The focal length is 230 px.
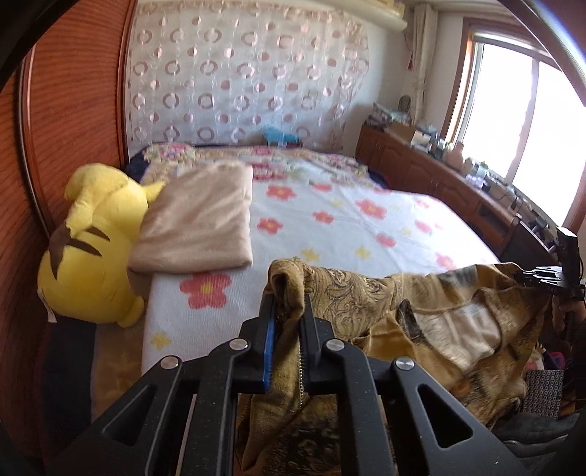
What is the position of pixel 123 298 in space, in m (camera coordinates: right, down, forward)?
(-0.310, 0.101, 0.338)

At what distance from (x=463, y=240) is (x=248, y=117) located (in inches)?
74.94

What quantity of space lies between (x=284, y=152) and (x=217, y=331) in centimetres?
138.2

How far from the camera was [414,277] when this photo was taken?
0.789 ft

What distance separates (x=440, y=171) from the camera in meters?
1.26

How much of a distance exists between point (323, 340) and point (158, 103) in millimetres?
2124

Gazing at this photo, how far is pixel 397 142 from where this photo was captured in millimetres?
1620

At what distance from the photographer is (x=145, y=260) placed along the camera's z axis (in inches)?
8.40

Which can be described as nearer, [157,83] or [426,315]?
[426,315]

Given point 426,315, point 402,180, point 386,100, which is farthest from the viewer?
point 386,100

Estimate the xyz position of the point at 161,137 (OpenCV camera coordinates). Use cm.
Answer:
(-111.7, -95.4, 160.9)

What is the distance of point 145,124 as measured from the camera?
1.48 meters

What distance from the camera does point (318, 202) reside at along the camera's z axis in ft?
1.28

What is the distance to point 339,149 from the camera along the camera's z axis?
2.12 meters

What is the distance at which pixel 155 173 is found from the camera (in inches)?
33.15

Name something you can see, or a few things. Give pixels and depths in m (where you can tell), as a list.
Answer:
- big window (527, 121)
- white flower-print blanket (348, 227): 0.345 m

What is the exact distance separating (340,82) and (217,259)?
2.16 m
